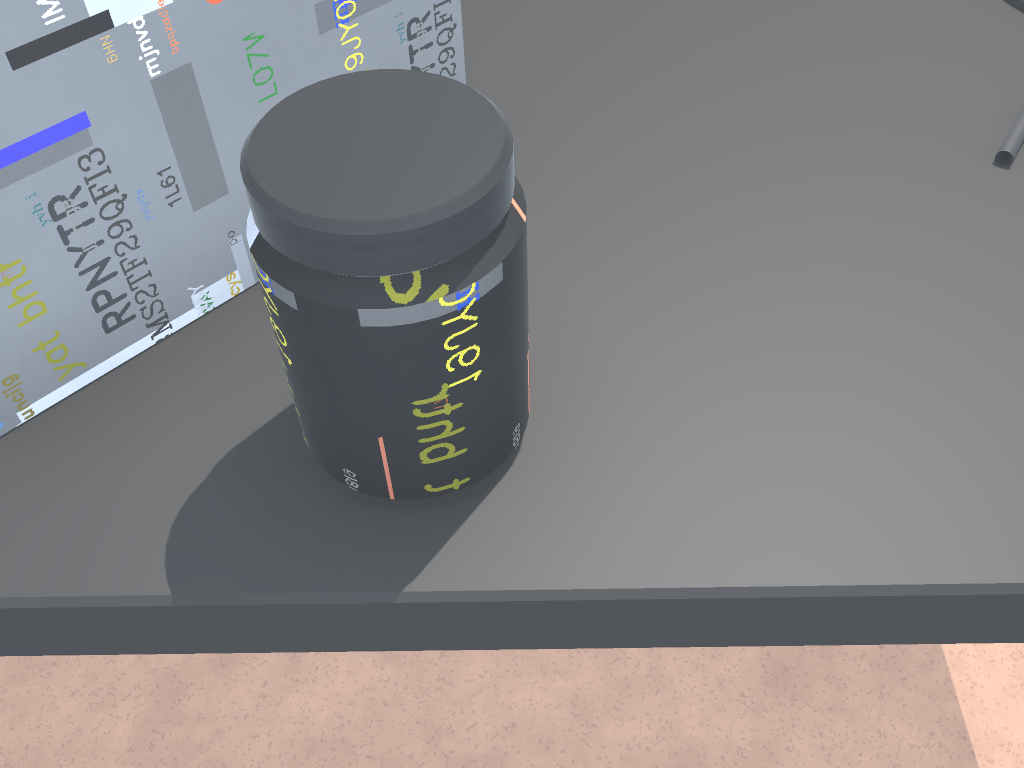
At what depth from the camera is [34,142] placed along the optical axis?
0.25 metres

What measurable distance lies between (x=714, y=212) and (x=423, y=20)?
11.6 centimetres

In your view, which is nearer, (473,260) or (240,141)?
(473,260)

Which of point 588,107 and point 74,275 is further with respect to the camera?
point 588,107

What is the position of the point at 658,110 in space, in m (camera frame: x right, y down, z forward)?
(0.056, -0.105, 0.389)

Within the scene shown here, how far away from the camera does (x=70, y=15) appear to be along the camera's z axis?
0.24m

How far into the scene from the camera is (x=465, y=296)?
0.22 m

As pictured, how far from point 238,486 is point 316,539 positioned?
29mm

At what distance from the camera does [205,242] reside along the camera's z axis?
30.5cm

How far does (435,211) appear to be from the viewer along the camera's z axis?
0.20 m

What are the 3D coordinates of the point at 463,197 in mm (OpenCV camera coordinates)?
(-10, -38, 205)

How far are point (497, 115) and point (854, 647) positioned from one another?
0.91m

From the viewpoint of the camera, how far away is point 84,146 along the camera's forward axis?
0.853 ft

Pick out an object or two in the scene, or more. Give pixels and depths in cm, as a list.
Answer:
- jar [394, 276]: 21.2 cm

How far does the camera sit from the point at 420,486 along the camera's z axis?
10.26 inches

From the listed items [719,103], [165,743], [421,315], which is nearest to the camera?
[421,315]

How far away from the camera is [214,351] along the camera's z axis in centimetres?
31.0

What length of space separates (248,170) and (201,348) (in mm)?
111
